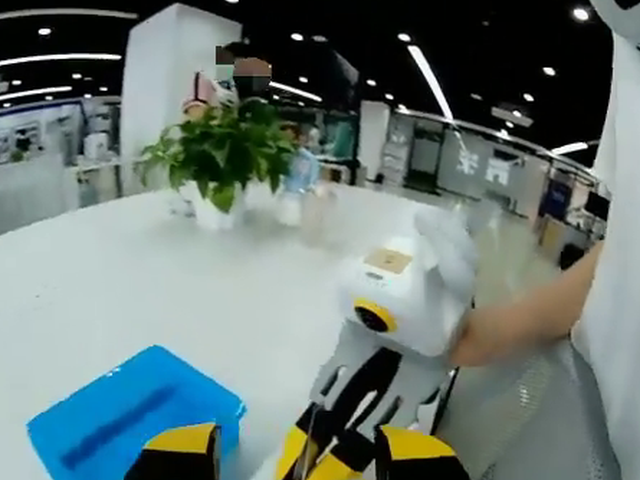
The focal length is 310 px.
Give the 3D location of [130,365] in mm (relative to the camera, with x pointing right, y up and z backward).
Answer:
(-177, -112, -224)

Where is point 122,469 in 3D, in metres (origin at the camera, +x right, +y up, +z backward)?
(-0.165, -0.187, -0.159)

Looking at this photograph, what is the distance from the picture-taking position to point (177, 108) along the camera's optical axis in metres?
2.59

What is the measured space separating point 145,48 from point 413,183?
4887mm

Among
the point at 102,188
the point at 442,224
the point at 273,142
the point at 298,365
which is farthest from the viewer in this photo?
the point at 102,188

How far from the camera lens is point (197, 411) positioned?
0.790 ft

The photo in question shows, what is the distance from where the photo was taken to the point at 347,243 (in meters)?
0.78

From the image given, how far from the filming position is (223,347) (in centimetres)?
34.8

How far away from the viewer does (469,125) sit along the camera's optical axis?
486.2 centimetres

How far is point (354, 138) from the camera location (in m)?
1.87

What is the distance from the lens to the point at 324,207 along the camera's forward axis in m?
0.68

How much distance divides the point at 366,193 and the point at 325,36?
3.01 meters

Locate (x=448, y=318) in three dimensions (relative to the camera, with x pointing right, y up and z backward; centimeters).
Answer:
(7.1, -4.1, -15.3)

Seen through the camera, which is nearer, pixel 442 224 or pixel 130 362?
pixel 442 224

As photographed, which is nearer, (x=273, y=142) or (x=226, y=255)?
(x=226, y=255)

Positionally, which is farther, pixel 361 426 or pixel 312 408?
pixel 312 408

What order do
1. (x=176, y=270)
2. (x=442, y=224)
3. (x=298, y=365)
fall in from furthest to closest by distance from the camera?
(x=176, y=270) > (x=298, y=365) > (x=442, y=224)

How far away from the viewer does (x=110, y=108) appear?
134.53 inches

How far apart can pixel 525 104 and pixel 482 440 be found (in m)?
5.25

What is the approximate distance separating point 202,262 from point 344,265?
29.5cm

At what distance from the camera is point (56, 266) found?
1.477 ft

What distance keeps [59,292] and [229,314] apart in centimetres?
31.8

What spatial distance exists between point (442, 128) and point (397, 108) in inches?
37.24
